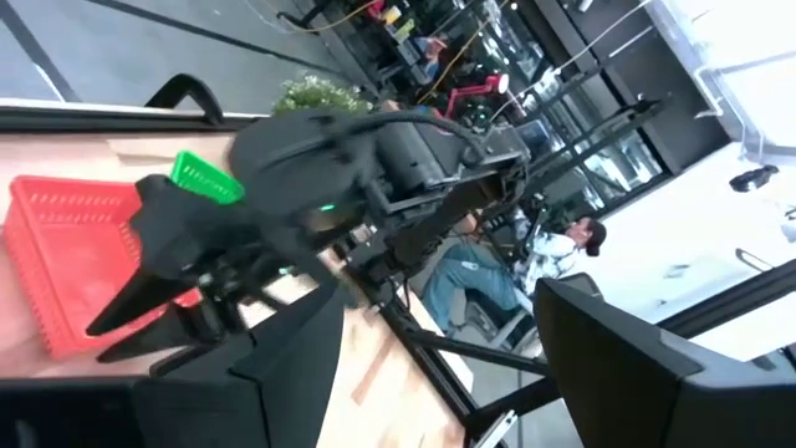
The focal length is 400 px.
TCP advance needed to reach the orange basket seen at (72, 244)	26.1 cm.
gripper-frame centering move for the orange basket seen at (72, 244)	33.1 cm to the left, 9.2 cm down.
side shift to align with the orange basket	33.1 cm to the left.
